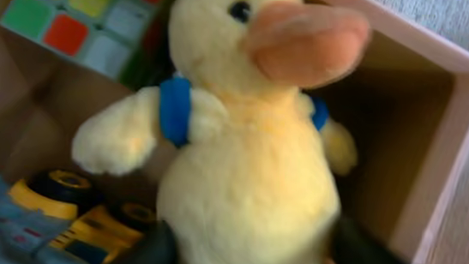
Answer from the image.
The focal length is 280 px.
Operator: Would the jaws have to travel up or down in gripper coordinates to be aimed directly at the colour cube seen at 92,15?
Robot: up
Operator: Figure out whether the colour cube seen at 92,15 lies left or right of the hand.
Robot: left
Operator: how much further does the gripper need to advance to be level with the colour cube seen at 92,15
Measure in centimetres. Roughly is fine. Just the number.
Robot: 6
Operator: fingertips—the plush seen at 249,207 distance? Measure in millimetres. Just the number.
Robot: 24
